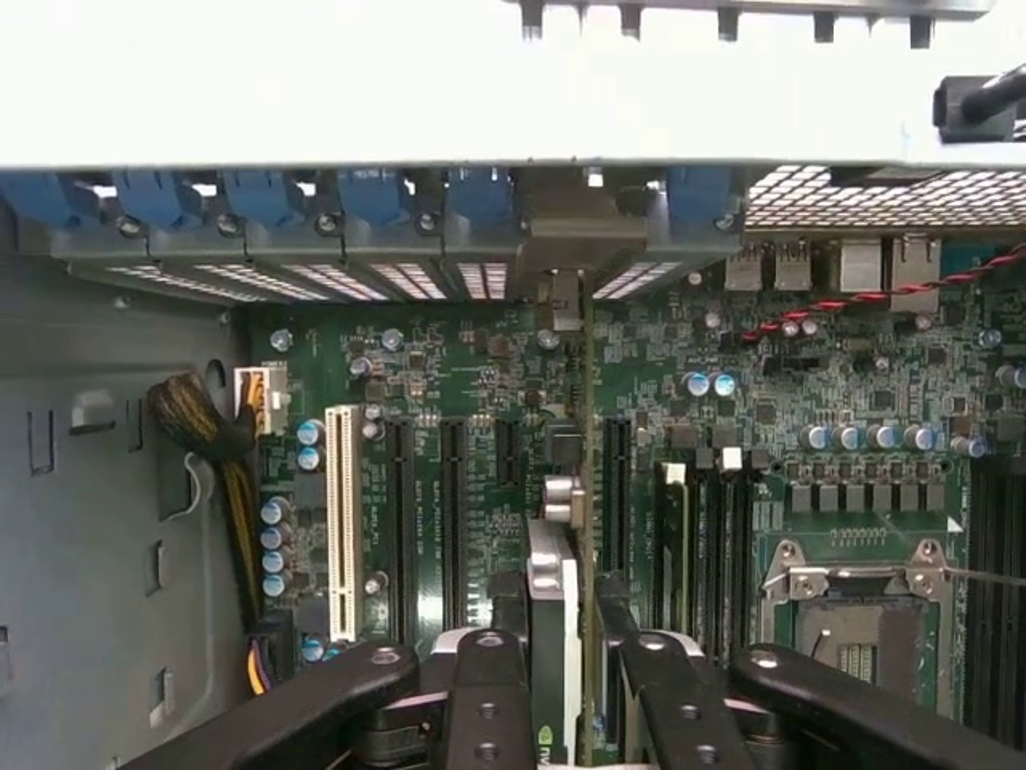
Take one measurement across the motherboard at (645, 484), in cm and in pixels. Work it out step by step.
Physical size ≈ 28.4 cm
Edges: (260, 469), (1003, 499)
Size in the image = sqrt((1003 - 260)^2 + (499 - 469)^2) = 744 px
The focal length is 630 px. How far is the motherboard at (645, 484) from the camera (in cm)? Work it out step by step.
Depth = focal length * physical size / size in the image = 630 * 28.4 / 744 = 24.0 cm
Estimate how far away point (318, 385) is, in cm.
23.7
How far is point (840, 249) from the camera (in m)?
0.212
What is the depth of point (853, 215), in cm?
18.6
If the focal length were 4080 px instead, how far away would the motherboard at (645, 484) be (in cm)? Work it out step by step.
Depth = focal length * physical size / size in the image = 4080 * 28.4 / 744 = 155.7 cm
